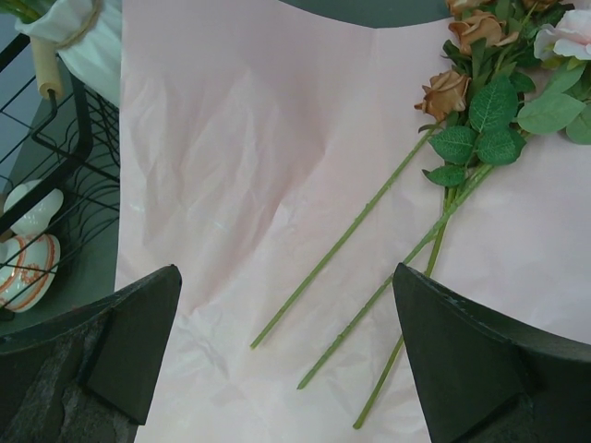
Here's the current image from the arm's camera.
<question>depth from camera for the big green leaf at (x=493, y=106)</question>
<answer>About 0.301 m</answer>
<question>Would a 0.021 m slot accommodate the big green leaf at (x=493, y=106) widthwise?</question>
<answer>No</answer>
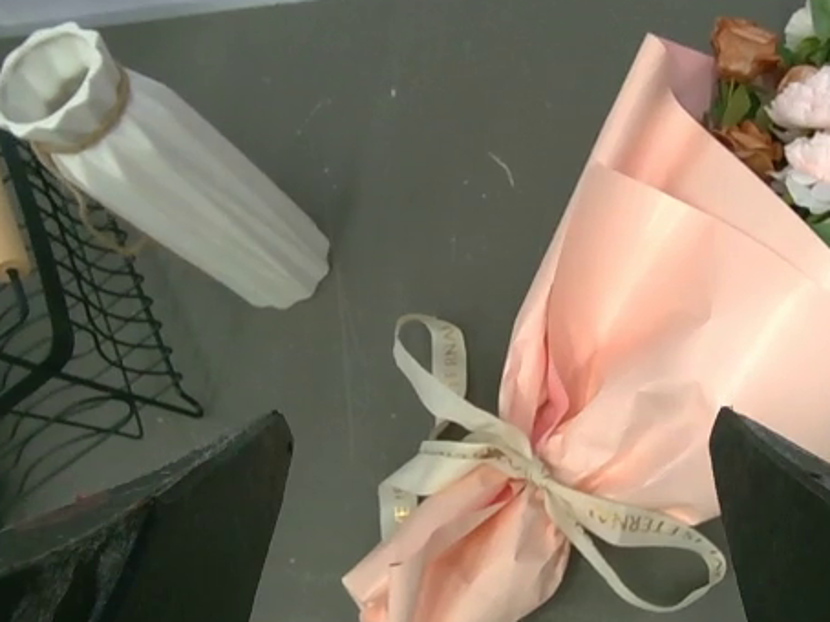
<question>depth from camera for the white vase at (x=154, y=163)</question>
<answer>About 0.404 m</answer>
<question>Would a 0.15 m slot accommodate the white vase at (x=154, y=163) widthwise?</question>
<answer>Yes</answer>
